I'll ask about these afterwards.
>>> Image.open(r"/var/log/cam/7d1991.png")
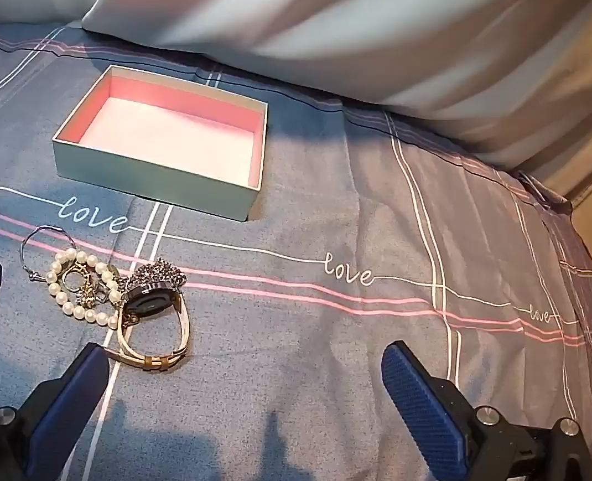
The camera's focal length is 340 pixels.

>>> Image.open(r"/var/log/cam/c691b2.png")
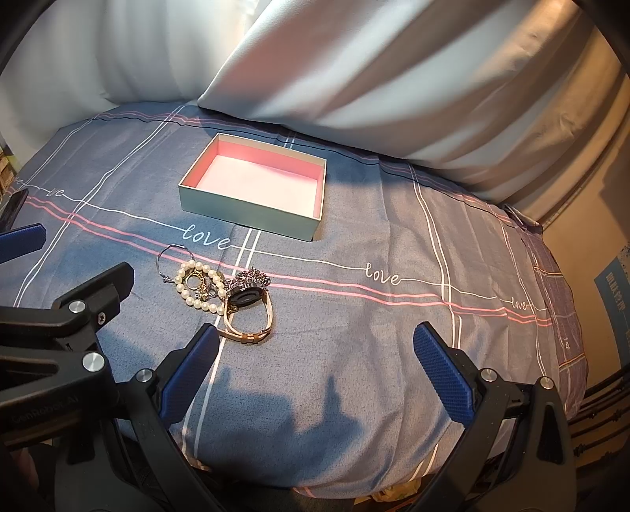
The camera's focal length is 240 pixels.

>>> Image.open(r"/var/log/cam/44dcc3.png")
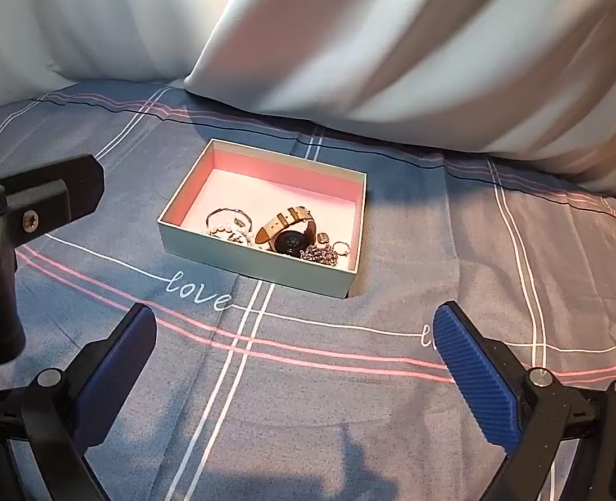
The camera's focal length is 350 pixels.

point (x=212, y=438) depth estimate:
23.5 cm.
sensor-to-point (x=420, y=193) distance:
46.1 cm.
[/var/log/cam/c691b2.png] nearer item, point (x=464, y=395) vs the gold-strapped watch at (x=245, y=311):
Point (x=464, y=395).
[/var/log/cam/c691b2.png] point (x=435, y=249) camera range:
39.4 cm.
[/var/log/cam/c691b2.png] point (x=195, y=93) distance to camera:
46.7 cm.
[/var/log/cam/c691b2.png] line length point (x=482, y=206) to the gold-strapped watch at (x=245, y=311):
65.7 cm.
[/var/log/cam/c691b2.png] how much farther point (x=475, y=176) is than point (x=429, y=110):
17.8 cm.
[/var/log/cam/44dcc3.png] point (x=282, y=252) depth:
36.6 cm.
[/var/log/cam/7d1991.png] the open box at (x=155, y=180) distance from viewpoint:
28.2 cm.
